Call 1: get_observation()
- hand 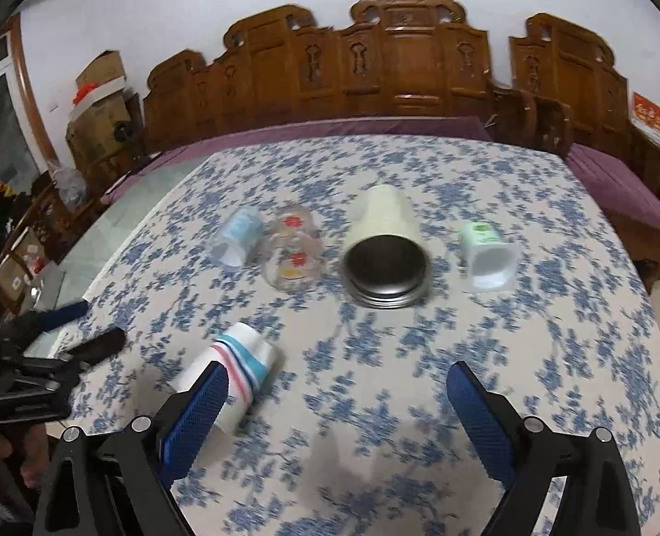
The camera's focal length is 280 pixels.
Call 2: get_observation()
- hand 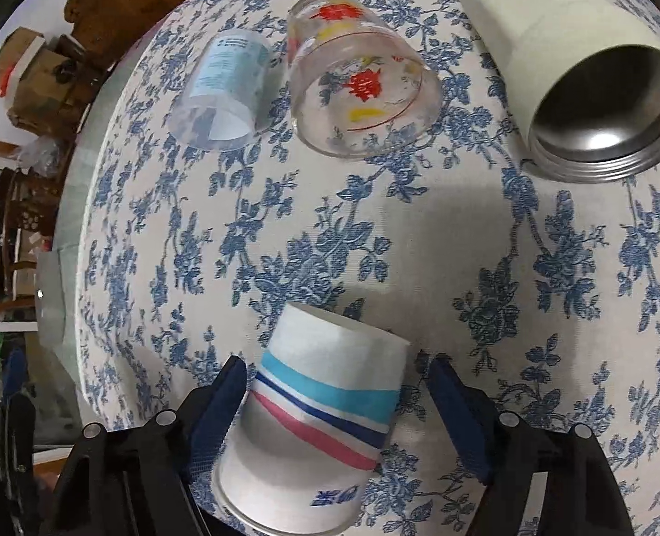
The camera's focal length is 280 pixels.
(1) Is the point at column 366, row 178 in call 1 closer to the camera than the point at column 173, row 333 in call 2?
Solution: No.
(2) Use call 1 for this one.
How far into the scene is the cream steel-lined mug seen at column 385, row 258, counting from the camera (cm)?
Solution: 28.5
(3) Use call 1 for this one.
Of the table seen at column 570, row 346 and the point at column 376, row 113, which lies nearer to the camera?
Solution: table seen at column 570, row 346
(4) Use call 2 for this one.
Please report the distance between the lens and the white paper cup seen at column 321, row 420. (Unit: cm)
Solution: 8.1
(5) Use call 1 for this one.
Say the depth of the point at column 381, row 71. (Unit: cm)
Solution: 104.9
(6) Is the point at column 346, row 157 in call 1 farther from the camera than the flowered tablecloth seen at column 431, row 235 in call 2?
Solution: Yes.
